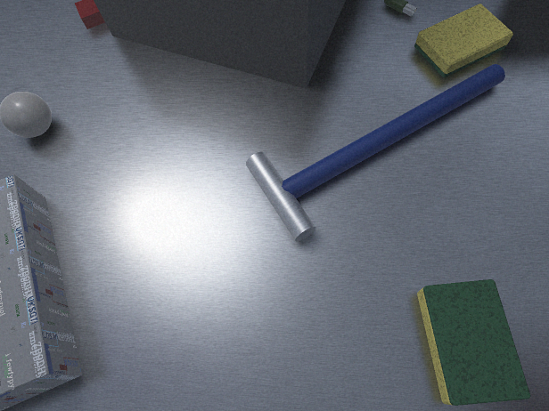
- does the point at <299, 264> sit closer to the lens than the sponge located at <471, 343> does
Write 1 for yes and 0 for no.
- 0
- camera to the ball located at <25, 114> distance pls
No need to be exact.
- 48cm.
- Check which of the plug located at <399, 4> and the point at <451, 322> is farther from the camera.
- The plug located at <399, 4>.
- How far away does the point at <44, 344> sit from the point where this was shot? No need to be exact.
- 36cm.
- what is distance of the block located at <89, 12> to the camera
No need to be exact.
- 59cm.
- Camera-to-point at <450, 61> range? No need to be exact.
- 51cm.
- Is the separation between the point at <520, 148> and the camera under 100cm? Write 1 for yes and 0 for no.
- 1
